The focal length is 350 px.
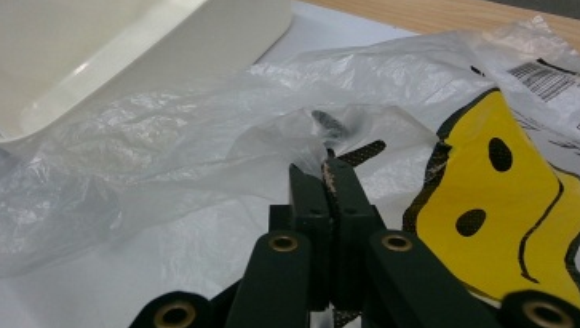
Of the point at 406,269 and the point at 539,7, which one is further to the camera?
the point at 539,7

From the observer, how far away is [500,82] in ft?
0.820

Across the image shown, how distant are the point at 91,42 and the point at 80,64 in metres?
0.028

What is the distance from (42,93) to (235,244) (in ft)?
0.933

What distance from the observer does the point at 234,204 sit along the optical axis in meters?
0.249

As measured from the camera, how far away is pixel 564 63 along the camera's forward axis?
258 mm

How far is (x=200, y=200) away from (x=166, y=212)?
27 millimetres

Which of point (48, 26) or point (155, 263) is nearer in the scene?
point (155, 263)

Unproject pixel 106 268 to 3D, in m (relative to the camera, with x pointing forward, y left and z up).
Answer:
(0.246, 0.131, -0.074)

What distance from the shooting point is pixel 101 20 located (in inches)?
14.73

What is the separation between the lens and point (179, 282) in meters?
0.231

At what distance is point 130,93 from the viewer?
225 millimetres

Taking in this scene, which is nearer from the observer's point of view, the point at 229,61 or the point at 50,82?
the point at 229,61

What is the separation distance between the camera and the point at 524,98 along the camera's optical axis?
9.48 inches

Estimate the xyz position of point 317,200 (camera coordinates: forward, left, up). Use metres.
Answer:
(0.085, -0.007, -0.009)

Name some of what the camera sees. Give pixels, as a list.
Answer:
- crumpled clear plastic bag (186, 146)

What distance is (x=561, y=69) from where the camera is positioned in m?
0.250

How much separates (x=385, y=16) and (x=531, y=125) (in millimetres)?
195
